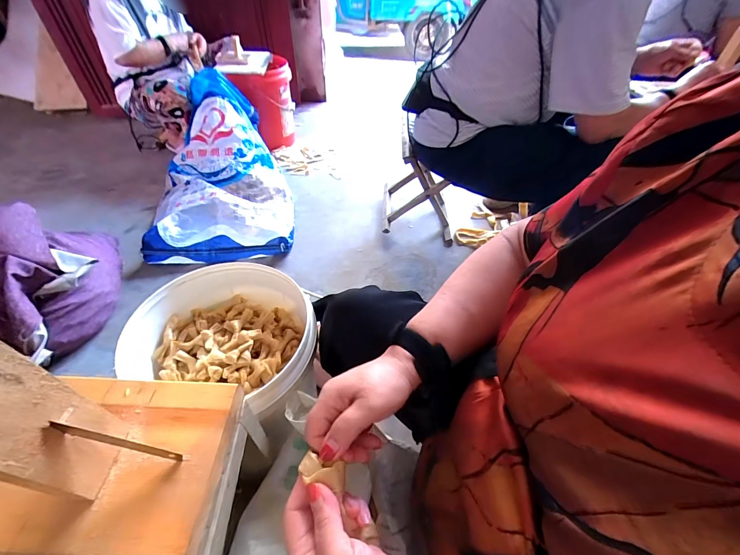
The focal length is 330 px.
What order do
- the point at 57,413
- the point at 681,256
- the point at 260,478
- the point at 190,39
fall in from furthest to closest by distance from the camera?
the point at 190,39
the point at 260,478
the point at 57,413
the point at 681,256

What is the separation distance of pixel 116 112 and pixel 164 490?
2096 millimetres

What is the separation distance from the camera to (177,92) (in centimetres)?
129.9

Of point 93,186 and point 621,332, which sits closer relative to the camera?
point 621,332

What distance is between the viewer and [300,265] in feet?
3.681

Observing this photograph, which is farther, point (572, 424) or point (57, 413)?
point (57, 413)

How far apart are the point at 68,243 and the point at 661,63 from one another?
1765 millimetres

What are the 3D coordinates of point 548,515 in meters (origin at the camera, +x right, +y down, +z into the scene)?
(0.099, 0.132, 0.184)

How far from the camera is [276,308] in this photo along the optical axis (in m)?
0.694

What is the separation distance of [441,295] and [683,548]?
248mm

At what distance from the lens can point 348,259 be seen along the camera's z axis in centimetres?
116.5

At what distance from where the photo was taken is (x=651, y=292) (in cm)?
18.0

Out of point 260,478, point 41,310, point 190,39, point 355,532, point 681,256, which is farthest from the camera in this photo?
point 190,39

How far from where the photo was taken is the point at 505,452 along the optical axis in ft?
0.802

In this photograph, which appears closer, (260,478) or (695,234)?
(695,234)

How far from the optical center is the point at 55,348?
0.817 metres

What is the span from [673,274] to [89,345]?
1175mm

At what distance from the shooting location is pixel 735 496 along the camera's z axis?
132mm

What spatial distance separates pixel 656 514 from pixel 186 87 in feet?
6.064

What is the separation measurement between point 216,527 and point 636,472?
0.339 meters

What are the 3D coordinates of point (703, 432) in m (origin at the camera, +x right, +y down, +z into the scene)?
(0.142, 0.066, 0.140)

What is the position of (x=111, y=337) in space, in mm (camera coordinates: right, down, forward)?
(-730, 170, 933)

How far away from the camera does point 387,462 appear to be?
46.5cm
